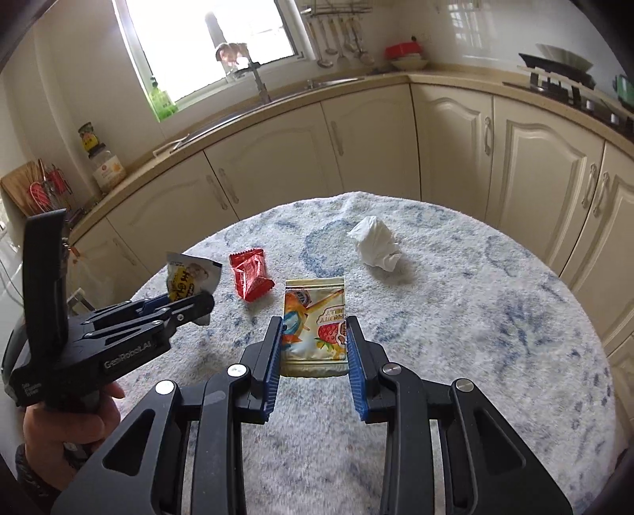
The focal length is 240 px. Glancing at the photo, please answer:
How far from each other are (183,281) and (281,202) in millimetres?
756

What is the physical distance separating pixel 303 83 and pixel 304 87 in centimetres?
3.5

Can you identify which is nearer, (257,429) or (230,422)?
(230,422)

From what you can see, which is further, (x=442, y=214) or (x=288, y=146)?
(x=288, y=146)

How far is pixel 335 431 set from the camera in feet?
0.398

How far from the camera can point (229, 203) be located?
0.821 m

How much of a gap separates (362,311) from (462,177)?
0.944m

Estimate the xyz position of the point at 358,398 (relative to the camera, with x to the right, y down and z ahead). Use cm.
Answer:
(1.7, 4.9, 7.6)

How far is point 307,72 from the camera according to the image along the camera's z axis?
107.9 cm

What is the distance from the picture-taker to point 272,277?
232 mm

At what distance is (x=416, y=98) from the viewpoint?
78.9cm

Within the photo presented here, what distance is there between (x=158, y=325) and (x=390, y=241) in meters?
0.185

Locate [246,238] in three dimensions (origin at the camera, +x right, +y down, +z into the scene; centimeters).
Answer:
(-8.1, -2.7, 29.6)

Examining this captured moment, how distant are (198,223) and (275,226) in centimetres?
64.1

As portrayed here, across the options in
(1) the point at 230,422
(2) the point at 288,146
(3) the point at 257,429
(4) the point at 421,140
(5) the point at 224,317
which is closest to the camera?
(1) the point at 230,422

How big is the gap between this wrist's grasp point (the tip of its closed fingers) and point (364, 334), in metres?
0.054

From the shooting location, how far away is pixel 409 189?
1094 millimetres

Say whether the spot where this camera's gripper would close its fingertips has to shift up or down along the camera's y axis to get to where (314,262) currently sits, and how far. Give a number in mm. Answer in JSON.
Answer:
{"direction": "up", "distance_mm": 34}

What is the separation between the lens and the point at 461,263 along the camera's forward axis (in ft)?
0.584

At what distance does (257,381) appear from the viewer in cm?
7.4

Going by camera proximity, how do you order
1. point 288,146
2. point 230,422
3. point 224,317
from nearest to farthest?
point 230,422 → point 224,317 → point 288,146

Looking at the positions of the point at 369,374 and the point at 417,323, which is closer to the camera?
the point at 369,374

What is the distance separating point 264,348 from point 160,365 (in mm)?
175

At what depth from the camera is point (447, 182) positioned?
0.921 meters

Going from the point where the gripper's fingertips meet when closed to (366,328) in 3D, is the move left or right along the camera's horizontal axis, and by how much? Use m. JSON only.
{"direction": "right", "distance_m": 0.039}

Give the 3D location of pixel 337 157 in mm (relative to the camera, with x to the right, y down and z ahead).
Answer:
(102, -392, 873)

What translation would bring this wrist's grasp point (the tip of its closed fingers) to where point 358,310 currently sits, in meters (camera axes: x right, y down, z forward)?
(0.034, 0.002, 0.051)
